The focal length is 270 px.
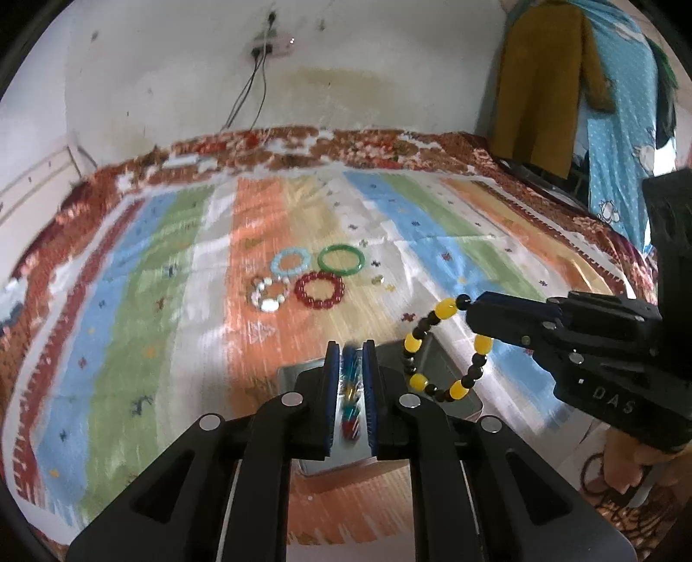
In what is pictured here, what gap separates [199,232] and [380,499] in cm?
50.9

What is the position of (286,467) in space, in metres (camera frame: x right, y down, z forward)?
(-0.016, 0.045, 0.054)

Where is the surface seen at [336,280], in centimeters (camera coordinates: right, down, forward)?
(-2.0, -0.7, 38.2)

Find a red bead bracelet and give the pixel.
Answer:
[319, 291]

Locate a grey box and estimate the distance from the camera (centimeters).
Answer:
(433, 359), 21.1 centimeters

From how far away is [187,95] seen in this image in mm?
693

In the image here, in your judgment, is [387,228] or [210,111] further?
[210,111]

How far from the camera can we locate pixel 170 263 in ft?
1.224

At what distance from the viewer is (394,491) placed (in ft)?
0.560

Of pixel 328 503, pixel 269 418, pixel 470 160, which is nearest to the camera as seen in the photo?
pixel 269 418

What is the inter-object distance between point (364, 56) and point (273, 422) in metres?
1.243

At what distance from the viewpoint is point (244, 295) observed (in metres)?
0.341

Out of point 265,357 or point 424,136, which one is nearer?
point 265,357

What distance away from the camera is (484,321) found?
5.09 inches

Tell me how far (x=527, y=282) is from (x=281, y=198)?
560mm

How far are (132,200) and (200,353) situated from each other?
0.654m

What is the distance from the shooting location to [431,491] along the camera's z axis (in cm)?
4.3

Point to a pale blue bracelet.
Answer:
[291,263]

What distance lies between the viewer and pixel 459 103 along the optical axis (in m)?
1.047

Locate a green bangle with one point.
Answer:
(342, 260)

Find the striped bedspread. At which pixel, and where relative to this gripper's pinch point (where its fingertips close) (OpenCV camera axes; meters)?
[130, 324], offset (-0.301, 0.019, 0.137)

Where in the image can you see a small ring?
(379,280)

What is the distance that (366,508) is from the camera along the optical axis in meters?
0.158
